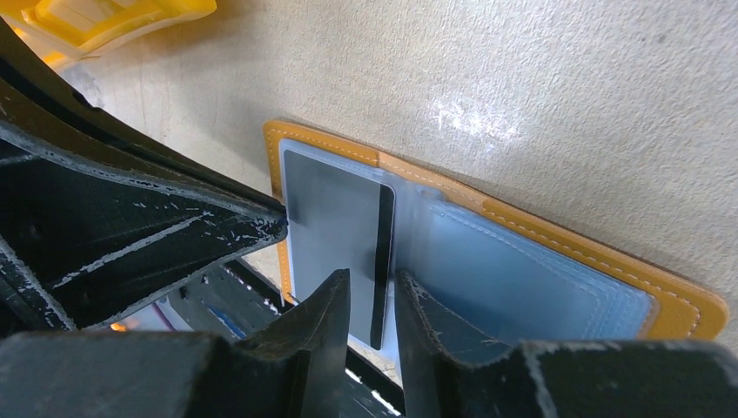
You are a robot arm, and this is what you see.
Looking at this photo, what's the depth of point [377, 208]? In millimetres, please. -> Depth: 139 mm.
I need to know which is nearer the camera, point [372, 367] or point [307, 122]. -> Point [307, 122], it seems.
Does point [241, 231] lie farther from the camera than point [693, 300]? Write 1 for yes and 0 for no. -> 1
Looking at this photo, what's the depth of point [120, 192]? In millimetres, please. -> 119 mm, roughly.
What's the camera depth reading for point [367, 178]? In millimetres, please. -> Roughly 137 mm from the viewpoint.
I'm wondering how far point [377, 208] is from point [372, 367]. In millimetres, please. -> It comes to 103 mm.
